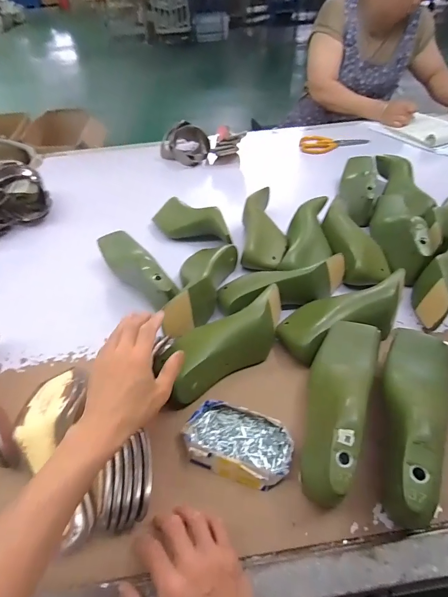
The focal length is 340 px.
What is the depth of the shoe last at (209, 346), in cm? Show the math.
Edge pixels: (155, 374), (279, 301)
Real span ≈ 21.5 cm
Span in pixels = √((279 − 155)² + (374 − 301)²) = 144 px
Distance = focal length × real span ÷ span in pixels = 340 × 21.5 ÷ 144 = 50.8 cm
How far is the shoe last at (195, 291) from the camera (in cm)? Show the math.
Edge pixels: (218, 247), (173, 338)
Real span ≈ 17.7 cm
Span in pixels = √((218 − 173)² + (338 − 247)²) = 102 px
Distance = focal length × real span ÷ span in pixels = 340 × 17.7 ÷ 102 = 59.0 cm
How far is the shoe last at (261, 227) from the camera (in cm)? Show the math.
Edge pixels: (266, 187), (263, 270)
Real span ≈ 17.2 cm
Span in pixels = √((266 − 263)² + (270 − 187)²) = 83 px
Distance = focal length × real span ÷ span in pixels = 340 × 17.2 ÷ 83 = 70.5 cm
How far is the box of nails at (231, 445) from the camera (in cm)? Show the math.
Edge pixels: (185, 424), (291, 463)
Real span ≈ 14.1 cm
Span in pixels = √((291 − 185)² + (463 − 424)²) = 113 px
Distance = focal length × real span ÷ span in pixels = 340 × 14.1 ÷ 113 = 42.4 cm
